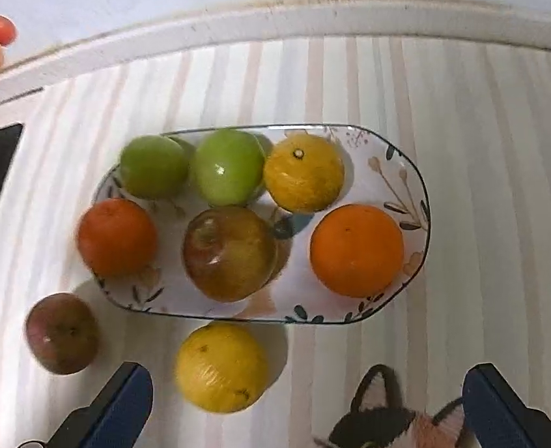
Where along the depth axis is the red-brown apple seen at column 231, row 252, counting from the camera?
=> 25.2 cm
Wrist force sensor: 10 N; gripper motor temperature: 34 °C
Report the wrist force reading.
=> 10 N
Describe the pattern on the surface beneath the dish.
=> Pale stripes
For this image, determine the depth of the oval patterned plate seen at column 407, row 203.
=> 28.9 cm
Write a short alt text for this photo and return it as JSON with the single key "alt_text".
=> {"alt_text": "Overhead view of colorful round fruit on and beside a patterned dish on a striped surface"}
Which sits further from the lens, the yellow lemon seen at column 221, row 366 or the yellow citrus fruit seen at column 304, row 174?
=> the yellow citrus fruit
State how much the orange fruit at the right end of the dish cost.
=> Can't tell from the photo
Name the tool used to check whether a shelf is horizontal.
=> A spirit level
